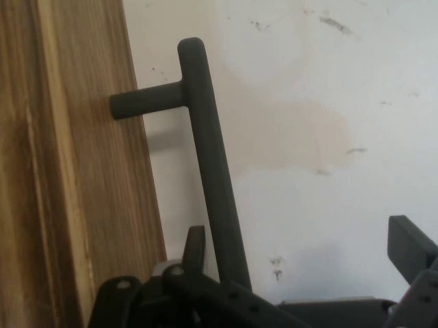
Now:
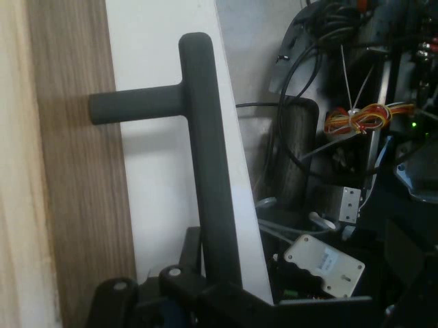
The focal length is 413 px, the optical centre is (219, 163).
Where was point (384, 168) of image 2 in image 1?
out of view
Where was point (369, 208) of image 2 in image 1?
out of view
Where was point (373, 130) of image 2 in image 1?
out of view
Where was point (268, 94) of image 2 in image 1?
out of view
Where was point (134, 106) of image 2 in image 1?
moved
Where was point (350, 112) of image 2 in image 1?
out of view
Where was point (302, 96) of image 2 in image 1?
out of view
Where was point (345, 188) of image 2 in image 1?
out of view
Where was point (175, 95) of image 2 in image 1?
moved
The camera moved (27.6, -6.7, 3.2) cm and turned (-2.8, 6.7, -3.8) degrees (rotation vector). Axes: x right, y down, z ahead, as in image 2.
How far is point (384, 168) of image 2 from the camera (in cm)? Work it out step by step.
Match in image 1: out of view, so can't triangulate
Estimated depth ≈ 55.2 cm
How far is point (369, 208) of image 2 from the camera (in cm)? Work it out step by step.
Match in image 1: out of view, so can't triangulate
Estimated depth ≈ 63.0 cm
